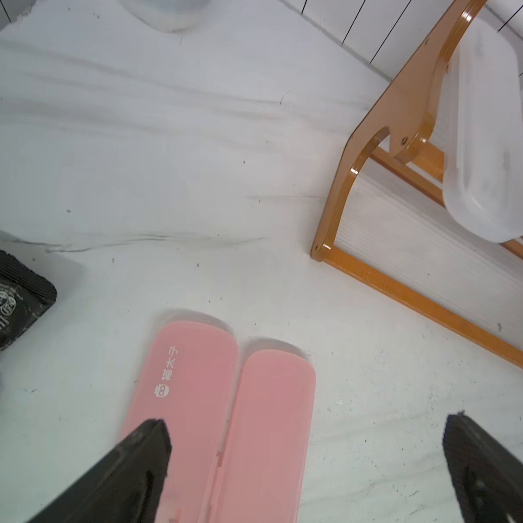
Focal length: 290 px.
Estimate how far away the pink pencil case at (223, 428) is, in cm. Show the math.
Real size: about 16.3 cm
Edges: (127, 415), (307, 441)
Size in the image = sqrt((307 - 127)^2 + (441 - 415)^2) = 182 px
Distance from the camera = focal length * real size / size in the image = 290 * 16.3 / 182 = 26.0 cm
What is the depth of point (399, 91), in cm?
29.4
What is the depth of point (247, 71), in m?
0.38
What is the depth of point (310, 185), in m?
0.37
